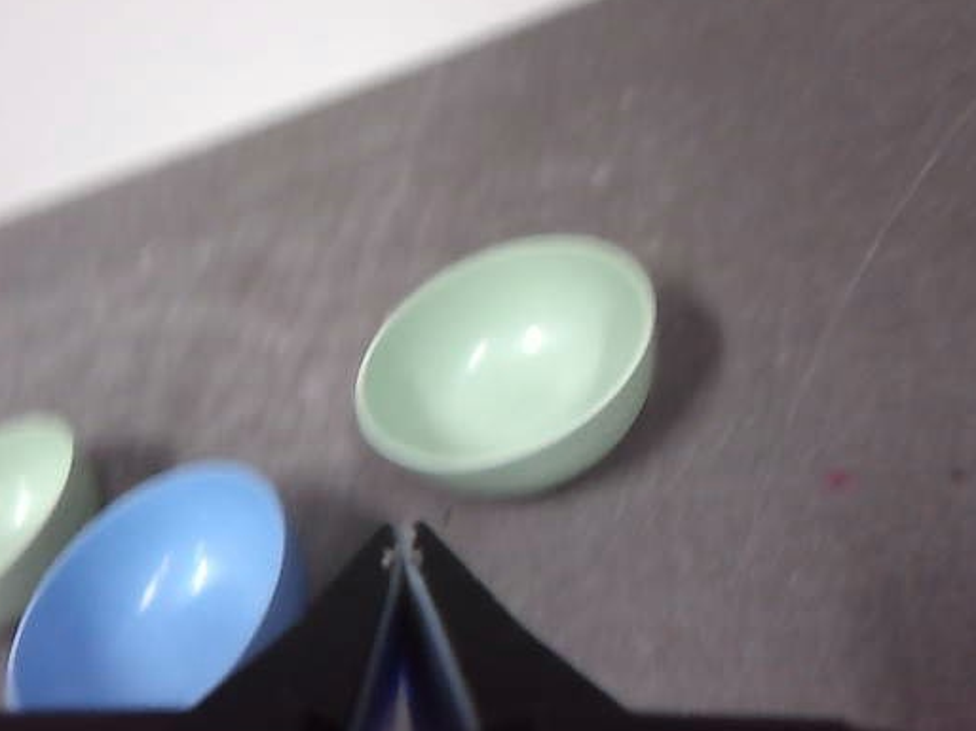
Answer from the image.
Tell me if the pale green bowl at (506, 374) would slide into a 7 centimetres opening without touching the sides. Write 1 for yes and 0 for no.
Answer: 0
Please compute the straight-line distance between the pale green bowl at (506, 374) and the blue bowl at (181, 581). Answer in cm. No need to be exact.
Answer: 19 centimetres
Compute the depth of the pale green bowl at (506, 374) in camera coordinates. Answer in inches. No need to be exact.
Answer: 16 inches
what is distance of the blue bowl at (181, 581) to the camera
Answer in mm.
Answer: 427 millimetres
